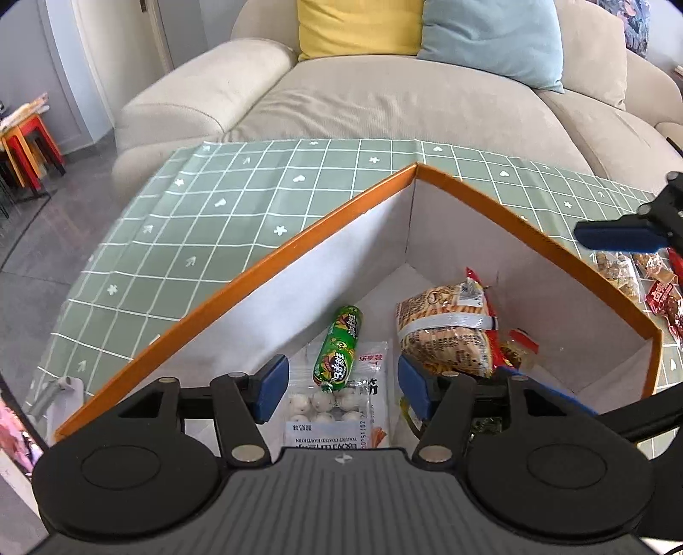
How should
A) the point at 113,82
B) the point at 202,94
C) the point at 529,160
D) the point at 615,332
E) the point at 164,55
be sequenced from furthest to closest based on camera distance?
1. the point at 164,55
2. the point at 113,82
3. the point at 202,94
4. the point at 529,160
5. the point at 615,332

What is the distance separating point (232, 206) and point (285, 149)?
137 mm

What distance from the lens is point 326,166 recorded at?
400 millimetres

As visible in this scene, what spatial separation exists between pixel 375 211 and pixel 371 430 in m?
0.143

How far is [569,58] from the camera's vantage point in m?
0.593

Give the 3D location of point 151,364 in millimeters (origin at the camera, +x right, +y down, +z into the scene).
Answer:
(-95, 39, 134)

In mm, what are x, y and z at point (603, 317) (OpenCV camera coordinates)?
(165, 20, 151)

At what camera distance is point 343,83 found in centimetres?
58.1

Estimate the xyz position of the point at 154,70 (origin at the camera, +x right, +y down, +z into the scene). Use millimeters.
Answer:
(-1486, -1699, 1748)

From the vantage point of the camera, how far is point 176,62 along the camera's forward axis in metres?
1.833

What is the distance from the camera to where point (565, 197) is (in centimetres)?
35.9

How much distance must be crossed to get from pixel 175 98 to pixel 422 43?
661 millimetres

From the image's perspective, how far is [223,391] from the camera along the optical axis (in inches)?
3.52

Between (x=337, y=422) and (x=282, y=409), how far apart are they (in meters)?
0.052

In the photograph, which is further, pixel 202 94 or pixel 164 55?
pixel 164 55

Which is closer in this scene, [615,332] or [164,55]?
[615,332]

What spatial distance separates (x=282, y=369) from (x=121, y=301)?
0.265 meters

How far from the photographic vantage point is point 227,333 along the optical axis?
0.167 metres

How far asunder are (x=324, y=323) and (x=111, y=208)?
1.386 meters

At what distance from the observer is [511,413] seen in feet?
0.222

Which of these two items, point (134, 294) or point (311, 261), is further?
point (134, 294)

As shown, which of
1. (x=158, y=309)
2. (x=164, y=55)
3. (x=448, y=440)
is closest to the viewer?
(x=448, y=440)

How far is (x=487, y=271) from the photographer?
0.216 m
